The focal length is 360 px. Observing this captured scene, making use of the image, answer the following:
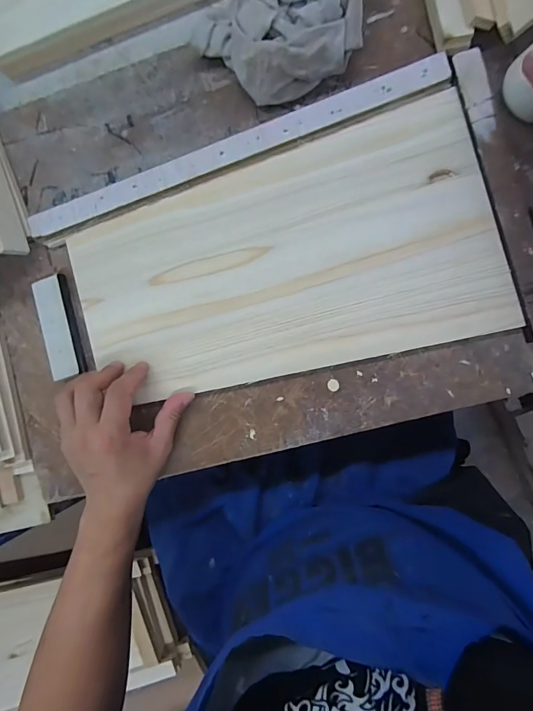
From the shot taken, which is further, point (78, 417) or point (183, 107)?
point (183, 107)

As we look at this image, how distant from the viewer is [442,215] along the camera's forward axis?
0.347 metres

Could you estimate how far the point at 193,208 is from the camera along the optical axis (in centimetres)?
37.7

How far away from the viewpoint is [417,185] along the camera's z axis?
1.146ft

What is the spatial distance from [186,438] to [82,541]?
5.25 inches

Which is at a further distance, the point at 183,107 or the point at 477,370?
the point at 183,107

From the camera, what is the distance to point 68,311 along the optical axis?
1.278 ft

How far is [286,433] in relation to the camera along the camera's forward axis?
1.214ft

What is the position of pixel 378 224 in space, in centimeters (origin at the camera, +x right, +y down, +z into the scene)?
(11.2, -13.1, 35.3)

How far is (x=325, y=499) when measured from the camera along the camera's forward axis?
43.6 centimetres

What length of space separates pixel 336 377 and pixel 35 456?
34.8 centimetres

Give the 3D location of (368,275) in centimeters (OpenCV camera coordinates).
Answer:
(10.2, -8.1, 35.5)

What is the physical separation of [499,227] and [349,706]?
0.399 meters

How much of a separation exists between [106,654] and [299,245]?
431mm

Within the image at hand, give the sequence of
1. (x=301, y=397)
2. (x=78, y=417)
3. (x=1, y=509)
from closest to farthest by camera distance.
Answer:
(x=78, y=417)
(x=301, y=397)
(x=1, y=509)

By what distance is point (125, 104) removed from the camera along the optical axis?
395 millimetres

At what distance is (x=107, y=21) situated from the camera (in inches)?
15.95

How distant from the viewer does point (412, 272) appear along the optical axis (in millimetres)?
350

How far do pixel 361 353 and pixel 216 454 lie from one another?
0.185 m

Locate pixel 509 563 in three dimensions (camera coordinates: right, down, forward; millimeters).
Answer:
(261, 223, 381)

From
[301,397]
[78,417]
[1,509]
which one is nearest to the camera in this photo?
[78,417]

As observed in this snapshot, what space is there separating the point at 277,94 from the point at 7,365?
1.361 ft
